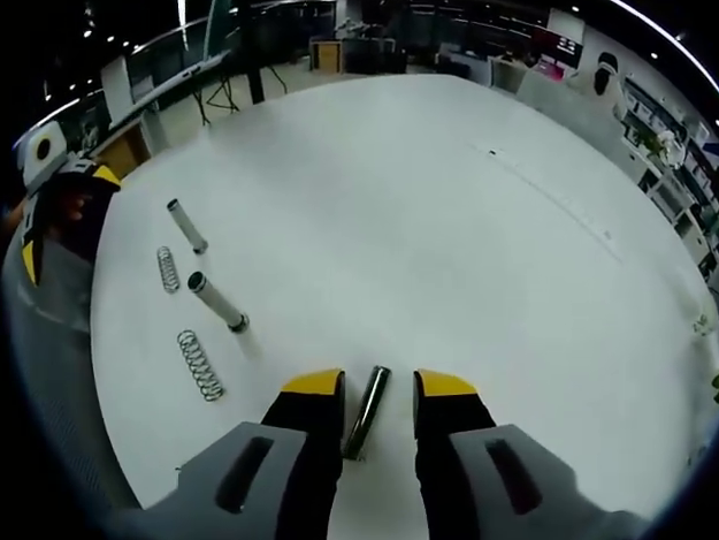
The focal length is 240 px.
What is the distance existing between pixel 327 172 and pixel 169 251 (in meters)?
0.19

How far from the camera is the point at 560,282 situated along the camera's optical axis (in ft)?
0.56

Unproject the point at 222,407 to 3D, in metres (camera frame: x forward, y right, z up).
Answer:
(0.121, -0.089, -0.088)

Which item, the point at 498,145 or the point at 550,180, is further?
the point at 498,145

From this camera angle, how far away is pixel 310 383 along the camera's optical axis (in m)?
0.10

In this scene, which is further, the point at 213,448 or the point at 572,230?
the point at 572,230

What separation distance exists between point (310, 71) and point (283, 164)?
6.04 metres

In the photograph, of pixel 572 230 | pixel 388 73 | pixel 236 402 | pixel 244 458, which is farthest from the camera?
pixel 388 73

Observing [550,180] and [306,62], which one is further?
[306,62]

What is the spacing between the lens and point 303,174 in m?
0.26

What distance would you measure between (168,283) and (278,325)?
123 mm

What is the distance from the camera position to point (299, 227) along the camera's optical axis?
0.21m

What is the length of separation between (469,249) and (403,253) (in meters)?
0.06

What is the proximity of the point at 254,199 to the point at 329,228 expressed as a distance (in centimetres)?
9.7

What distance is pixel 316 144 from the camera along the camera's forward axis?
301 mm

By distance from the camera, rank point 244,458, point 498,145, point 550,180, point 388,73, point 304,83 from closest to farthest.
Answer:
1. point 244,458
2. point 550,180
3. point 498,145
4. point 304,83
5. point 388,73

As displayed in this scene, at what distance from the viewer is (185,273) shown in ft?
0.59

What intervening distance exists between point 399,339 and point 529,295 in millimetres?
116

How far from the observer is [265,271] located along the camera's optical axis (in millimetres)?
181

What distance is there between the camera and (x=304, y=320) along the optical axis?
15.8 cm

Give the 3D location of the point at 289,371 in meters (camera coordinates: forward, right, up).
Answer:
(0.138, -0.044, -0.062)

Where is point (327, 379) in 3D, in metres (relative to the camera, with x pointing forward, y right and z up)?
(0.099, -0.014, -0.048)

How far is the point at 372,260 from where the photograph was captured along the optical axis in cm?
18.5
